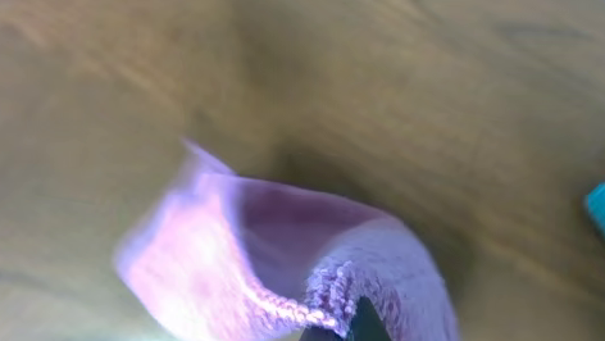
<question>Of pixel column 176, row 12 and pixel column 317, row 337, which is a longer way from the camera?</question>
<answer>Pixel column 176, row 12, by depth.</answer>
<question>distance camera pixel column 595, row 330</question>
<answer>Looks like 32.8cm.</answer>
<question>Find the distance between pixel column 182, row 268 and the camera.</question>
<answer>35.6cm from the camera.</answer>
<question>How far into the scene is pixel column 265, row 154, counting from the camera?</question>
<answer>39.3cm, roughly.</answer>
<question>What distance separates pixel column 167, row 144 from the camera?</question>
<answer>Estimated at 39.9cm.</answer>
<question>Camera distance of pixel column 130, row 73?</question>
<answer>About 42.7cm from the camera.</answer>
